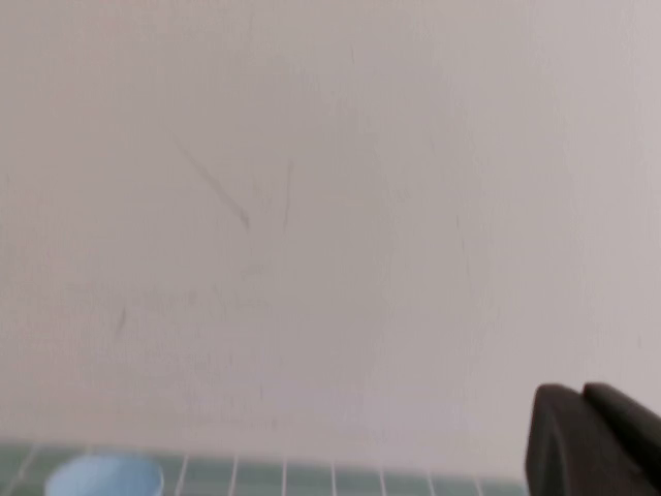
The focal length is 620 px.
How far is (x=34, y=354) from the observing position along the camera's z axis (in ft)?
2.046

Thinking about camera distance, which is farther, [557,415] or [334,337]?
[334,337]

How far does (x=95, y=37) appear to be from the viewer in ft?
1.815

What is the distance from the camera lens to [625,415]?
9.8 centimetres

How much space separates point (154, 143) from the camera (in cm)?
57.8

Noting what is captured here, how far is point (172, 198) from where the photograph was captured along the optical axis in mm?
593

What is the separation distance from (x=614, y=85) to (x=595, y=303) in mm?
215

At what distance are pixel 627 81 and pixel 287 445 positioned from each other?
490 millimetres

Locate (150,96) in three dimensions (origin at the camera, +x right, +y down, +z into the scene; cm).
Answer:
(-15.5, -14.5, 56.8)

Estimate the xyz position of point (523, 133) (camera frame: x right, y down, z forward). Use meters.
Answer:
(0.191, -0.116, 0.596)

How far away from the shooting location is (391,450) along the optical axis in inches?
26.06

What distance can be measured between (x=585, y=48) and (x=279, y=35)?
28.1 cm

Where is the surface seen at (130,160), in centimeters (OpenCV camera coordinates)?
(-17.7, -8.9, 58.1)

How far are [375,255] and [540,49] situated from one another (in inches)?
9.62

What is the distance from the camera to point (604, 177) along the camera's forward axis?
609 millimetres

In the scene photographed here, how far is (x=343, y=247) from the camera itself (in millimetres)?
613

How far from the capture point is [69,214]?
0.591m

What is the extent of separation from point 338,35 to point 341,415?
0.377m

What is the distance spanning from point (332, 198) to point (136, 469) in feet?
0.956

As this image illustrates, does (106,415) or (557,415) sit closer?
(557,415)
